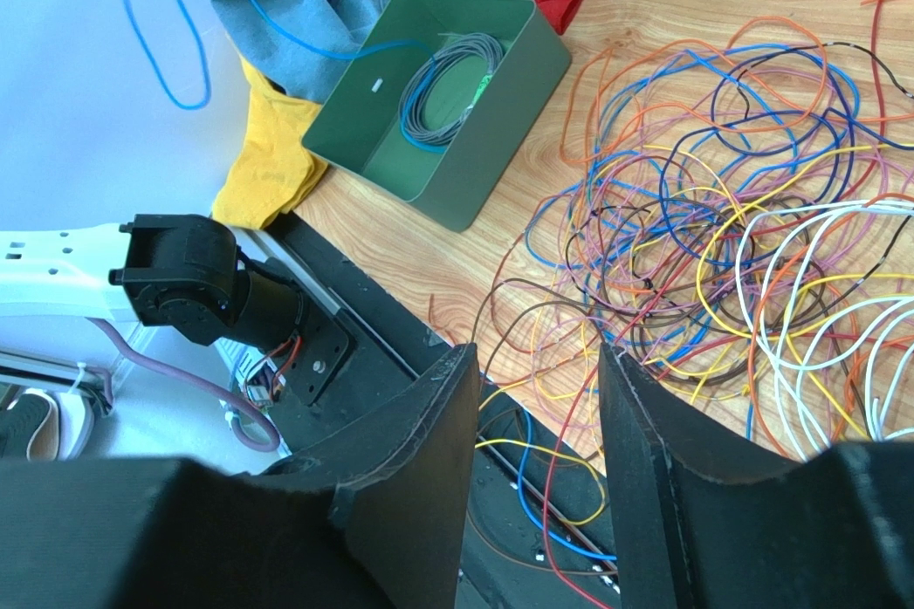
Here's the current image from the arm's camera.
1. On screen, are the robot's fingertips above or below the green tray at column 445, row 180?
Below
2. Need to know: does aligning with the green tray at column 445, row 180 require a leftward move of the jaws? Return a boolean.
True
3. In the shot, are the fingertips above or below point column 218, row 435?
Above
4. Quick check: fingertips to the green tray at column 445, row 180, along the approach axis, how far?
0.250 meters
